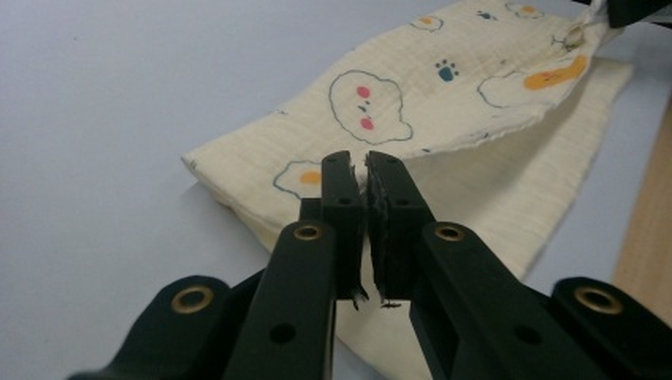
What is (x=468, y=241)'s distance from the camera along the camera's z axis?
0.242 feet

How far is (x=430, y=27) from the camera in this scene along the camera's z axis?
248 millimetres

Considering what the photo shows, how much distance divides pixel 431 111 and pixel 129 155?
179mm

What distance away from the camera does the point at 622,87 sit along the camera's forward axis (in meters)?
0.257

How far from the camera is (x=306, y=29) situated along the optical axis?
11.32 inches

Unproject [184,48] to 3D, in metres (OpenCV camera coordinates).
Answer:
(-0.117, -0.110, 0.264)

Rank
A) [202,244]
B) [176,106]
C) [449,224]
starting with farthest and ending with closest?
[176,106] → [202,244] → [449,224]

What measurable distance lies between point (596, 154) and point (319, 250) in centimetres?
22.0

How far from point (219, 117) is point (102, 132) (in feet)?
0.224

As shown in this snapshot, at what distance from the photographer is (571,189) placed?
191 mm

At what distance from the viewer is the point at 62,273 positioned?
14.8 cm

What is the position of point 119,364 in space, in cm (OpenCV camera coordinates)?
(-3.0, 2.4, 4.7)

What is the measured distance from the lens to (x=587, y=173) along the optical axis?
0.661ft

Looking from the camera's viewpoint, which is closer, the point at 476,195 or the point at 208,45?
the point at 476,195

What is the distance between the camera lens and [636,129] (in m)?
0.235

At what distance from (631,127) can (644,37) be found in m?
0.141

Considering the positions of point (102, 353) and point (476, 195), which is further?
point (476, 195)
